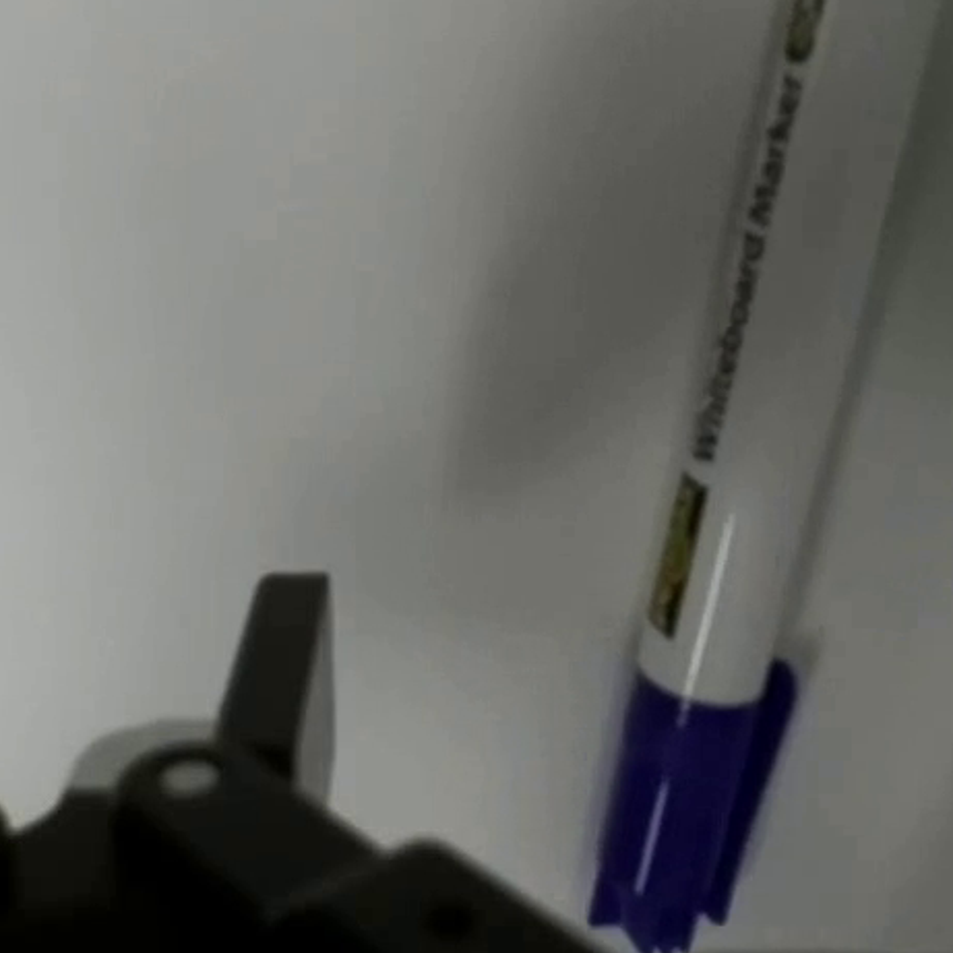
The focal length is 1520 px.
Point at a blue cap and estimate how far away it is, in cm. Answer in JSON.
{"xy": [697, 749], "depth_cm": 18.5}
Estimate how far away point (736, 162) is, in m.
0.172
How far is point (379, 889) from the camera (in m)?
0.095
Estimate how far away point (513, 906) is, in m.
0.094
